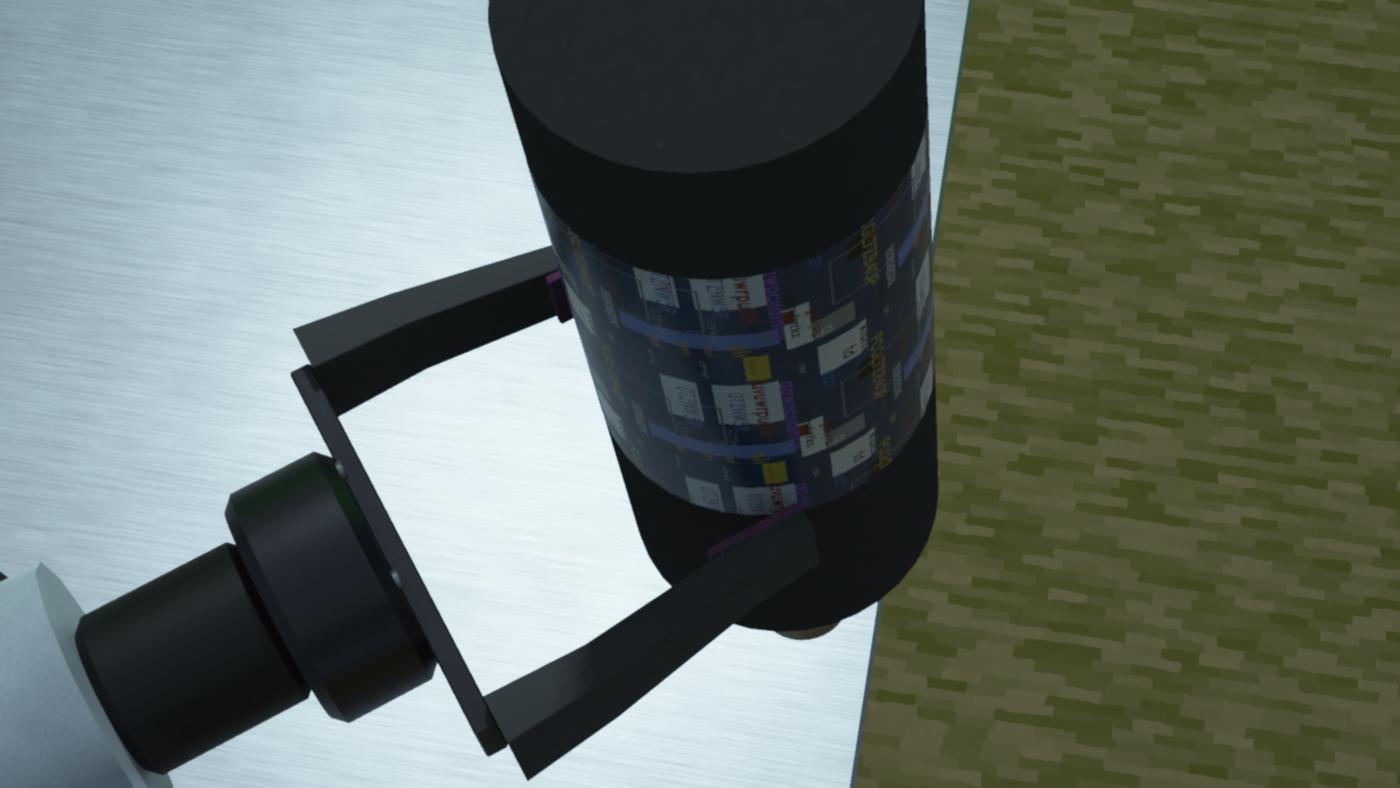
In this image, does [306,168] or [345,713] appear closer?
[345,713]

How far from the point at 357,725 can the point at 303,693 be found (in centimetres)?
31.4

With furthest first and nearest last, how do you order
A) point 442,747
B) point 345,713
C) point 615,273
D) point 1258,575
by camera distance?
point 1258,575
point 442,747
point 345,713
point 615,273

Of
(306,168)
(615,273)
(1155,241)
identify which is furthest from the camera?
(1155,241)

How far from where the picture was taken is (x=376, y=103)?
103.6cm

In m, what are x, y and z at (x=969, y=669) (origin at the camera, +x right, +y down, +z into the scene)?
(0.212, 0.217, 1.822)

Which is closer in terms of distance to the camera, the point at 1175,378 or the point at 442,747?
the point at 442,747

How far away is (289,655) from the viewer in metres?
0.563

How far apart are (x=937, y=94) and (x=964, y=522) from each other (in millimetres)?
892

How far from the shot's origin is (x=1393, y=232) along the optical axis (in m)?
2.040

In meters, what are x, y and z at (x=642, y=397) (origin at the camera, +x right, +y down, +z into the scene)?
(-0.013, 0.001, 0.541)

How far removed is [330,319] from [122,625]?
9.8 centimetres

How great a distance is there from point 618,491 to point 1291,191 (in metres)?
1.281

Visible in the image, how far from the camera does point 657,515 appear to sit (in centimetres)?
60.9

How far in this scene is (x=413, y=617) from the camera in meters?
0.561

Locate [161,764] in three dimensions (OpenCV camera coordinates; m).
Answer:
(-0.131, 0.090, 0.564)

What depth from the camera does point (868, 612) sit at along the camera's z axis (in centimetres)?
90.5

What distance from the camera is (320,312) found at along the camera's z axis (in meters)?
0.978

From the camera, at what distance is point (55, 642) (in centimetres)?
54.1

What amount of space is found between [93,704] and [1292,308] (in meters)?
1.600

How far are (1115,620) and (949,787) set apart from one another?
199 millimetres

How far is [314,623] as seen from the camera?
0.551 meters

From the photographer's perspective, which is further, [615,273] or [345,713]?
[345,713]
